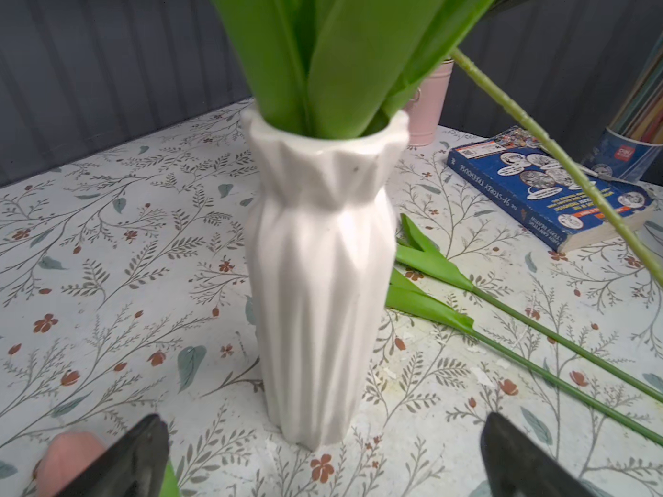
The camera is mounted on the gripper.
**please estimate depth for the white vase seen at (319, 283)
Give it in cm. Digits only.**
10.6

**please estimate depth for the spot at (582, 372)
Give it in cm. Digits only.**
24.9

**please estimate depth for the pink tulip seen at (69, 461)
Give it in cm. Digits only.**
15.9

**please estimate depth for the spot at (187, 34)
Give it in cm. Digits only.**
52.6

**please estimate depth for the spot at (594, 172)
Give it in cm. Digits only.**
40.9

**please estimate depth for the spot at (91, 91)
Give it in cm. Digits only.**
44.2

